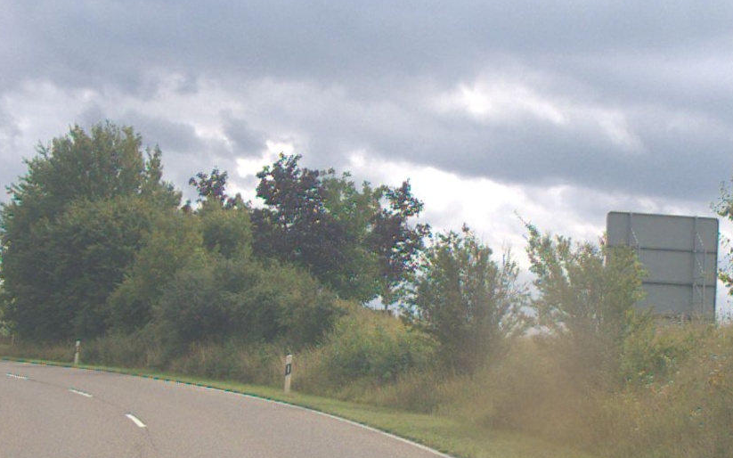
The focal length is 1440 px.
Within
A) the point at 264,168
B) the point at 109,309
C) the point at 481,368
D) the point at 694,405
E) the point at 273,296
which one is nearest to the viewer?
the point at 694,405

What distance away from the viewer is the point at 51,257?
72.2 m

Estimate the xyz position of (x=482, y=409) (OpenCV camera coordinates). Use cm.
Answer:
(221, 330, 2736)

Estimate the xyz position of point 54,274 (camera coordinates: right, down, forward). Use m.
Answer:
(-15.07, 2.14, 69.76)

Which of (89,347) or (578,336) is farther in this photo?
(89,347)

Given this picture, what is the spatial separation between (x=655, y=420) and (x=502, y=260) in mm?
12825

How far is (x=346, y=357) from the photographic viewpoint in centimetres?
3987

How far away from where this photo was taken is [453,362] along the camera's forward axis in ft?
107

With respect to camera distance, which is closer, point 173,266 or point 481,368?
point 481,368

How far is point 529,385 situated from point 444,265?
22.2 feet

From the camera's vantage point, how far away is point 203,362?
164ft

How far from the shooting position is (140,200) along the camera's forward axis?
2858 inches

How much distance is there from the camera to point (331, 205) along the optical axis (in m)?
73.7

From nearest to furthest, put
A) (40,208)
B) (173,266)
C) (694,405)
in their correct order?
(694,405), (173,266), (40,208)

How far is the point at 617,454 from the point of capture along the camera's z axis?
19.4m

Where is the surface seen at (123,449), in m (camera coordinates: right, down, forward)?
(-3.43, 2.96, 20.16)

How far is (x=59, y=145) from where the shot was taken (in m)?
78.0

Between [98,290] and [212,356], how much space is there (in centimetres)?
1988

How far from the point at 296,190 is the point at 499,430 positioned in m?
47.2

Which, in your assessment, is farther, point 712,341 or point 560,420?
point 712,341

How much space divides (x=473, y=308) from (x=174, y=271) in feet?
99.9

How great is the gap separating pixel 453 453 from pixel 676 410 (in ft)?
10.9

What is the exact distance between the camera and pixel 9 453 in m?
19.3
